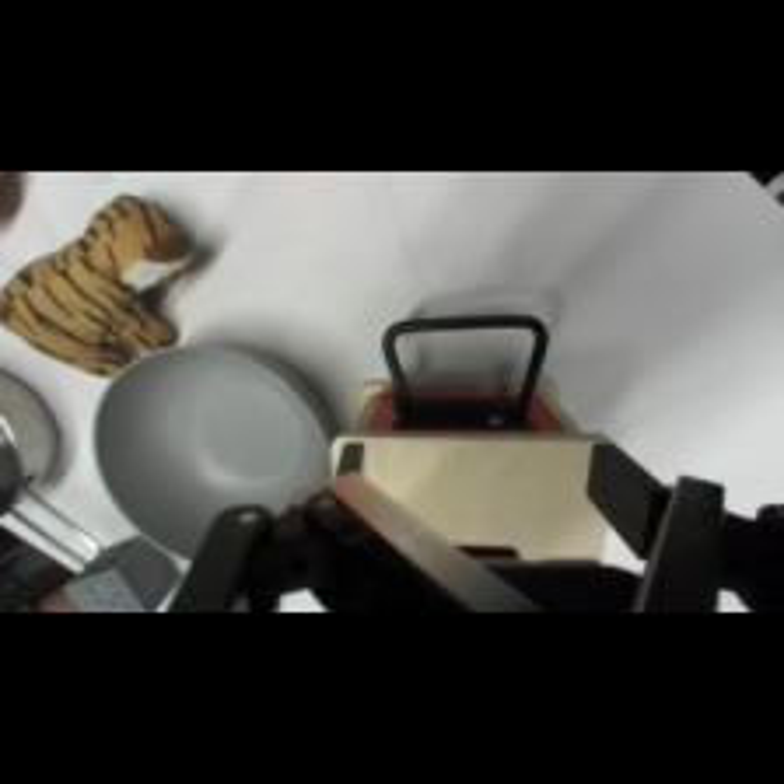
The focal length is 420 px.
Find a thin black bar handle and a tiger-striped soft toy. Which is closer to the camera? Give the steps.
Thin black bar handle: pixel (463, 358), depth ≈ 32.1 cm
Tiger-striped soft toy: pixel (89, 288), depth ≈ 26.7 cm
Comparison: 26.7 < 32.1
Answer: tiger-striped soft toy
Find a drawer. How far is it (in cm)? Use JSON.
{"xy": [470, 474], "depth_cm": 22.9}
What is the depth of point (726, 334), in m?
0.301
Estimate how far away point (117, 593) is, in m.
0.357
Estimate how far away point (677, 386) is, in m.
0.315
